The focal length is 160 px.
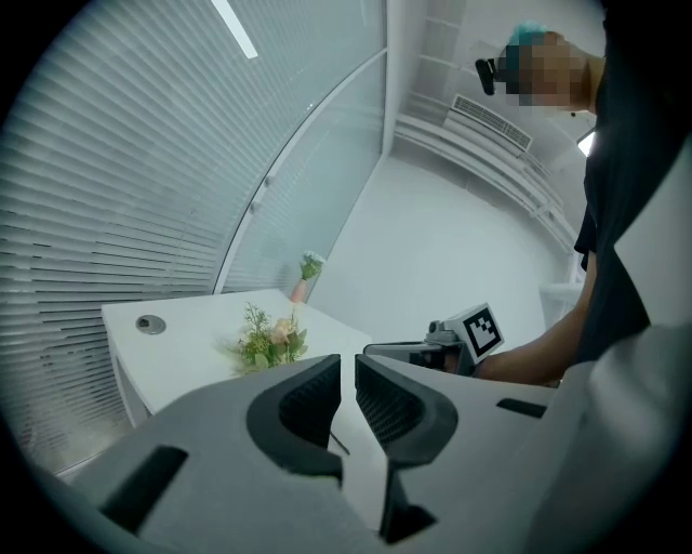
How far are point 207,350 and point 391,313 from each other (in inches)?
59.31

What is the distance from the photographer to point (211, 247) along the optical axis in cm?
41.9

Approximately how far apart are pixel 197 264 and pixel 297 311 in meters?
0.472

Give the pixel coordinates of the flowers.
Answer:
(269, 342)

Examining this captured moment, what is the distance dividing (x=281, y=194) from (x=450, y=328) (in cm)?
71.3

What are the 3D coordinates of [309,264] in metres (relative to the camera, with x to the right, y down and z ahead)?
(-0.195, -0.063, 0.847)

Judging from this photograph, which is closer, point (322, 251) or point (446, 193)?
point (322, 251)

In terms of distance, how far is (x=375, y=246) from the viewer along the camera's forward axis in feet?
5.222

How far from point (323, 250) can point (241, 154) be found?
105.3 centimetres

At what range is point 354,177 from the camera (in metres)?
1.238

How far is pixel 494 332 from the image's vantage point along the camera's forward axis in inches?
6.80

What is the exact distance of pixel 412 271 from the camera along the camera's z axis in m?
1.567

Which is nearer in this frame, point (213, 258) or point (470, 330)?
point (470, 330)

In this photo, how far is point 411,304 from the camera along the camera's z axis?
5.100ft

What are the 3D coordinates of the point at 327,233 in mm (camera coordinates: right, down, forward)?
(-159, -351, 1289)

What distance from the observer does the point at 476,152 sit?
3.862ft

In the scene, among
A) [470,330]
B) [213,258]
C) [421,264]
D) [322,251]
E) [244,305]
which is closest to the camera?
[470,330]

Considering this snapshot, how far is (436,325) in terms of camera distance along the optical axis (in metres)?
0.248
